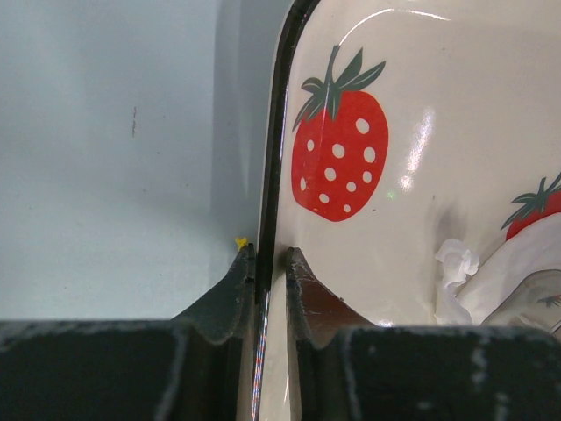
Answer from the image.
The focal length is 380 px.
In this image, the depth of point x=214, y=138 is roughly 5.0 inches.
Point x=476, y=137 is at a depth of 6.3 inches.
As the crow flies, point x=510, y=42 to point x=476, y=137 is 1.5 inches.
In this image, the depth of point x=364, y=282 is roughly 6.8 inches.
